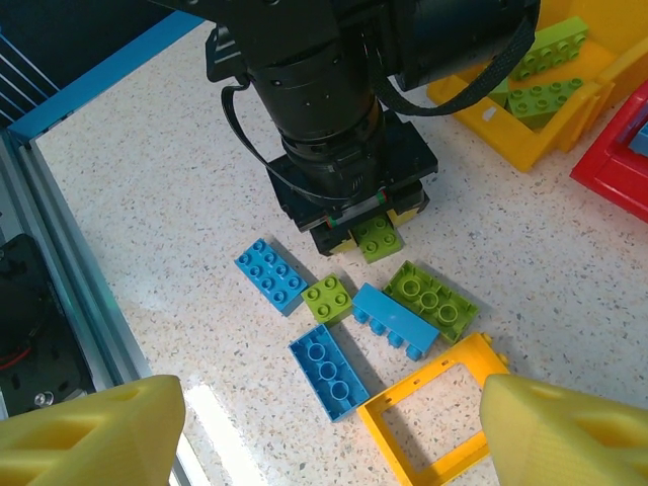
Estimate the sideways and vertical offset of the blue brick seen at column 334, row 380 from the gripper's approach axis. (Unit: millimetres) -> The gripper should go 4 millimetres to the right and 138 millimetres down.
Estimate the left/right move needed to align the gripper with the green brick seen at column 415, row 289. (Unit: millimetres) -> Something like 66 millimetres to the right.
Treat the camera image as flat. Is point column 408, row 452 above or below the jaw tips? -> In the camera image, point column 408, row 452 is below the jaw tips.
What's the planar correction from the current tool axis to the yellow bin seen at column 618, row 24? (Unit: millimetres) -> The in-plane displacement from the gripper axis to the yellow bin seen at column 618, row 24 amounts to 256 millimetres to the right and 95 millimetres up.
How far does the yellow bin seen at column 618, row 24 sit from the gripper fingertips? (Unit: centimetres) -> Around 43.0 centimetres, I'd say.
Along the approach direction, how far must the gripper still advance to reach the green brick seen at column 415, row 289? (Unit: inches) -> 7.4 inches.
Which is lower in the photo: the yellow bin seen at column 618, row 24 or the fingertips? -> The fingertips are lower in the photo.
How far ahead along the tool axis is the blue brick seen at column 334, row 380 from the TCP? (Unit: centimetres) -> Still 14.3 centimetres.
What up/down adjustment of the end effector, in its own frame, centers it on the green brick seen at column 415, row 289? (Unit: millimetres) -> The gripper should go 90 millimetres down.
